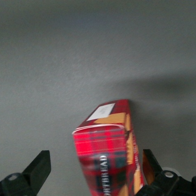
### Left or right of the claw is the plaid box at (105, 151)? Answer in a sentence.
With respect to the fingers, the plaid box at (105, 151) is located on the right.

